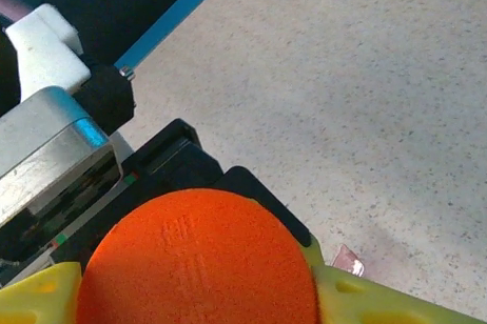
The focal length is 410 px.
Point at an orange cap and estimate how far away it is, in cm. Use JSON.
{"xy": [196, 291], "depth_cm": 7.6}
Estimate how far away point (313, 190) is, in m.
0.43
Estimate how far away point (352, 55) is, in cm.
48.8
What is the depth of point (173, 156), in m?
0.17
